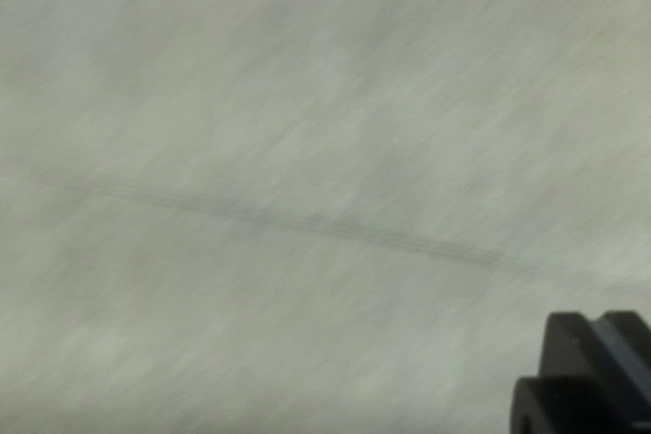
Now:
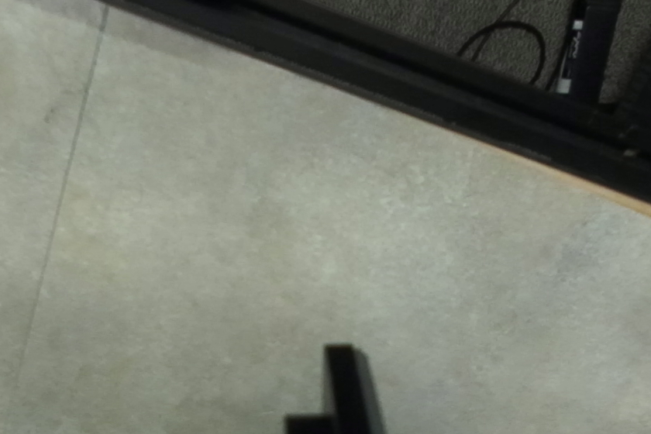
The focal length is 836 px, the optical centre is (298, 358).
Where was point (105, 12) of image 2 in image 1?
out of view
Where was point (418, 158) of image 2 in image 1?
out of view
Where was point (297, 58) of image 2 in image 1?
out of view
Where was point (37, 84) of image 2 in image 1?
out of view
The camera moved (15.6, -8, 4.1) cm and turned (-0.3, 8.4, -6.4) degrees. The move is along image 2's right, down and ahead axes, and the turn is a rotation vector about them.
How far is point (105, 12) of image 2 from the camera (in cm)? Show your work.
Match in image 1: out of view, so can't triangulate
Estimated depth ~ 25.7 cm
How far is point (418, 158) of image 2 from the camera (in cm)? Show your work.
Match in image 1: out of view, so can't triangulate
Estimated depth ~ 28.3 cm
